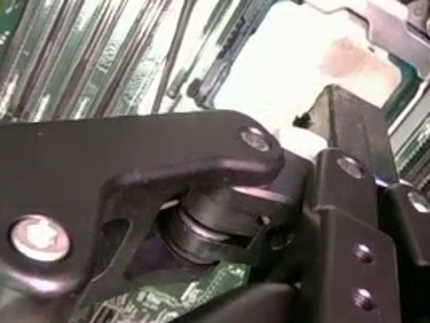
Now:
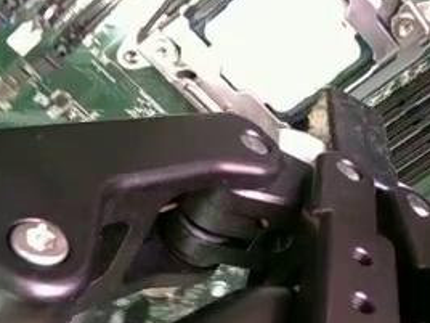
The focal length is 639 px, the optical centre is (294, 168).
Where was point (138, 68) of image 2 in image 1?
hidden
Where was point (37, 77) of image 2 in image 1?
hidden
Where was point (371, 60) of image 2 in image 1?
[416, 78]
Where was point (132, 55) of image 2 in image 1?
hidden
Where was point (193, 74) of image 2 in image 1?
hidden
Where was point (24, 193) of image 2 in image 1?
on the gripper
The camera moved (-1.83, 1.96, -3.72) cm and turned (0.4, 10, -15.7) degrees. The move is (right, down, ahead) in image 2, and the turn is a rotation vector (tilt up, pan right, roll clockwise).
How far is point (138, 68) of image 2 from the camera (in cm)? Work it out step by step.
Match in image 1: hidden, so can't triangulate
Estimated depth ~ 23.1 cm
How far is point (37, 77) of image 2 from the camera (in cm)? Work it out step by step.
Match in image 1: hidden, so can't triangulate
Estimated depth ~ 23.1 cm
